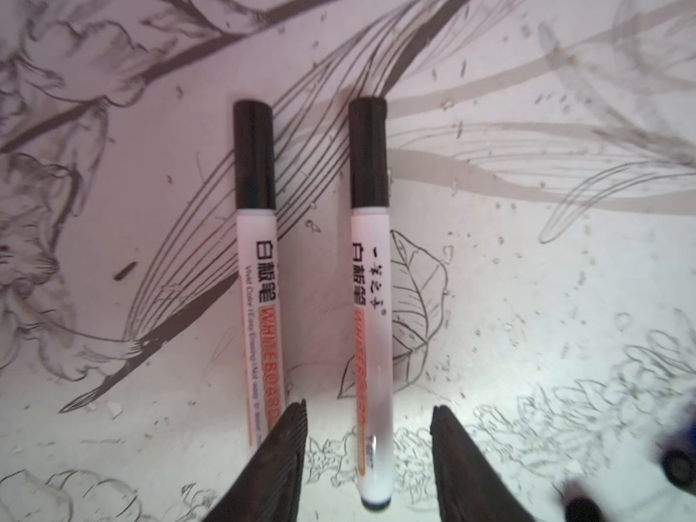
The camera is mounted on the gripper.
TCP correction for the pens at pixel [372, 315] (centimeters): right by 0.1, then up by 2.5
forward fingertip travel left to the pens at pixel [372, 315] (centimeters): 1.9
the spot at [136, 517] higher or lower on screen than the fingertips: lower
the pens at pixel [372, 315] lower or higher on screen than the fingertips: higher
